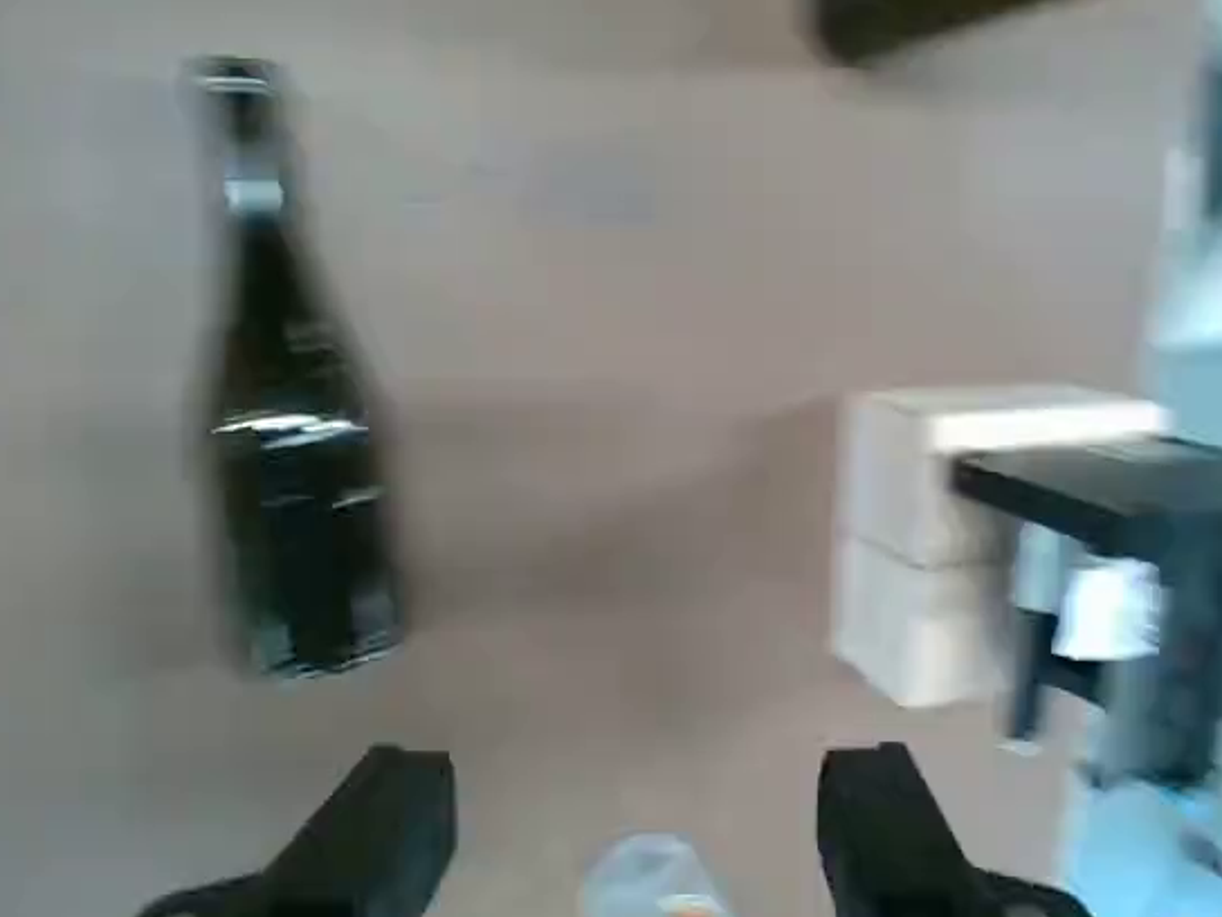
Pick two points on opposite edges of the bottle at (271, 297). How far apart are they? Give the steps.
Actual span ≈ 29.3 cm
Endpoints: (239, 60), (323, 672)
Apparent span = √((323 - 239)² + (672 - 60)²) = 618 px
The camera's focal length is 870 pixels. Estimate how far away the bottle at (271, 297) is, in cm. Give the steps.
Depth = focal length · actual span / apparent span = 870 · 29.3 / 618 = 41.2 cm
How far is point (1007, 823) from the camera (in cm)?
79.6
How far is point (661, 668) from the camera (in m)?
0.613
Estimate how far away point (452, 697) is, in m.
0.557
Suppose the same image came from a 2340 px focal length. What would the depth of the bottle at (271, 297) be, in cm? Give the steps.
Depth = focal length · actual span / apparent span = 2340 · 29.3 / 618 = 110.9 cm
